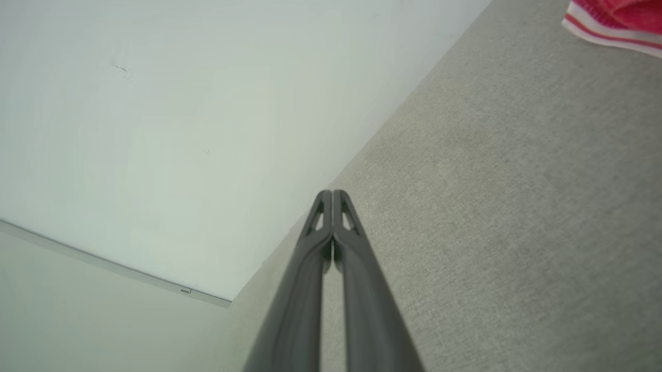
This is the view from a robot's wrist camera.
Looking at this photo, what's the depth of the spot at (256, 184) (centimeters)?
72.9 centimeters, roughly.
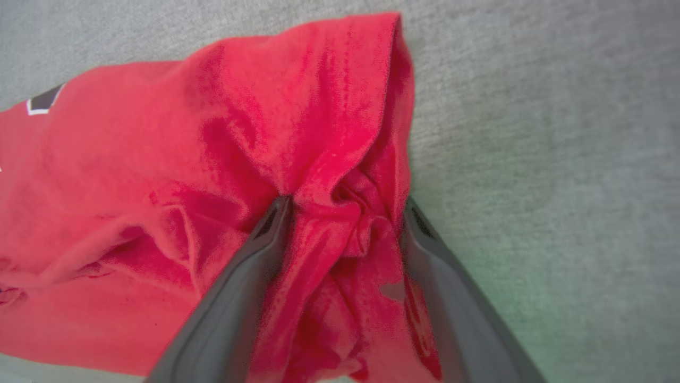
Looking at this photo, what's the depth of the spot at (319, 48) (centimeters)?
8.0 centimeters, roughly.
